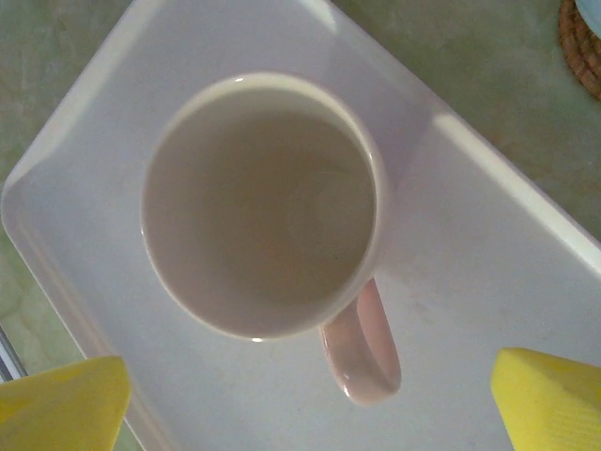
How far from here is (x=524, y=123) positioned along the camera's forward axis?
0.178 m

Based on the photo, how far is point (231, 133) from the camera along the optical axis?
133 mm

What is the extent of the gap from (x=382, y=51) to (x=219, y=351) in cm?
19.9

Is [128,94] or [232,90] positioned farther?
[128,94]

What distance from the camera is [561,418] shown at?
0.070 meters

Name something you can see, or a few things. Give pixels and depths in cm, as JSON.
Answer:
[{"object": "pale pink cup", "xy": [263, 202], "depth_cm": 18.1}]

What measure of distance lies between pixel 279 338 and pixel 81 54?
27.8 centimetres

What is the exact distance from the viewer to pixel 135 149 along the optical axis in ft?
0.817

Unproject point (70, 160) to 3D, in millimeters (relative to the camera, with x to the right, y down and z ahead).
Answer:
(-171, -49, 267)

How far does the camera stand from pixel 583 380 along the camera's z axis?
0.234 ft

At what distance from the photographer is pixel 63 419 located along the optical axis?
0.232 feet

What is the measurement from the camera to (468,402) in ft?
0.601

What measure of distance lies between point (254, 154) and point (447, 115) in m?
0.100

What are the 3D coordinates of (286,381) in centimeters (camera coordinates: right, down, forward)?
(-1.0, 9.2, 21.4)

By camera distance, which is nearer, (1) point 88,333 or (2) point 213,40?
(2) point 213,40

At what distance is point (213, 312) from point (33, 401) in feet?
0.180

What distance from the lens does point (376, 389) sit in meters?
0.112

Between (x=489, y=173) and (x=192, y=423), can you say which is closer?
(x=489, y=173)
